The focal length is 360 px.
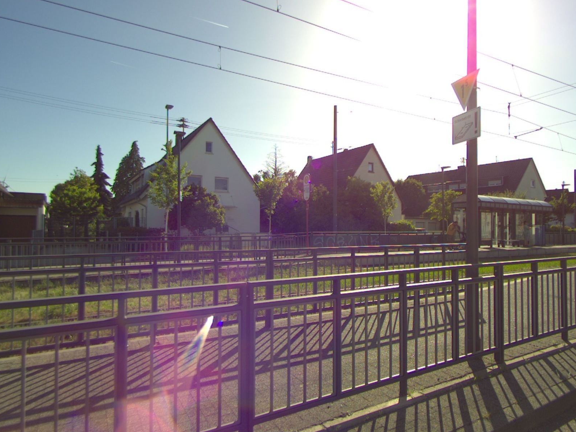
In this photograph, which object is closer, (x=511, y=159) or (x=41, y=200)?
(x=41, y=200)

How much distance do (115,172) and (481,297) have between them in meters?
51.7

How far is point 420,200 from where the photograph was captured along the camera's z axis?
62913 millimetres

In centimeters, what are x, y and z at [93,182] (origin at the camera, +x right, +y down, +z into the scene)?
(-2926, -483, 5304)

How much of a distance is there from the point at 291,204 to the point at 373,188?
738cm

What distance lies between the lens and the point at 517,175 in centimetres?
5378

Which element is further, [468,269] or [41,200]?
[41,200]

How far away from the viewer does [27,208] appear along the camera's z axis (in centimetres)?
2636

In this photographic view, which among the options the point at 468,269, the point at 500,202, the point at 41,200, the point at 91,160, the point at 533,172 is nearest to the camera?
the point at 468,269

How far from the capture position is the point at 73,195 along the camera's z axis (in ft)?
100

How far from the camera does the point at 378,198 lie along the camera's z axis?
27166 mm

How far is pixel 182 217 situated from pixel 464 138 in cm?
2111

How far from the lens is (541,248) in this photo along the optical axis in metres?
21.8

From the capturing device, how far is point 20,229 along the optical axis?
2621 cm

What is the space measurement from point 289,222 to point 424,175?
45671 millimetres

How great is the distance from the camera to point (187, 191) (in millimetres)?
19559

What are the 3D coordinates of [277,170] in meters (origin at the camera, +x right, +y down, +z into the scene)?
(-1.09, -4.34, 35.43)

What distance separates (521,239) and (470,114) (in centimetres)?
2557

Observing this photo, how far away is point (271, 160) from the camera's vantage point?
3626 centimetres

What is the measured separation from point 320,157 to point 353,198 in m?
13.7

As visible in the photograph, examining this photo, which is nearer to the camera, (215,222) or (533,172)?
(215,222)

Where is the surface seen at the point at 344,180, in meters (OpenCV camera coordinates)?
(5.71, -3.46, 36.09)

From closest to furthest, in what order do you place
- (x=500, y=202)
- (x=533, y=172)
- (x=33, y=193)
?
(x=500, y=202) < (x=33, y=193) < (x=533, y=172)
